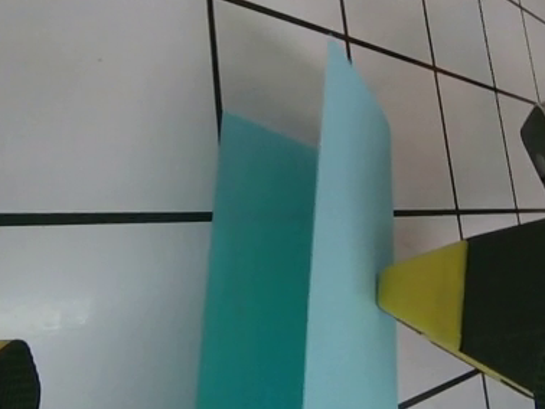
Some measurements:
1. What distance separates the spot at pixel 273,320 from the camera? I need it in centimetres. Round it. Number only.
25
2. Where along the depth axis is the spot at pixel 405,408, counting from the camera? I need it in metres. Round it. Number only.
0.30
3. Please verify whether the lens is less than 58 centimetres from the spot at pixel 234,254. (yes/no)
yes
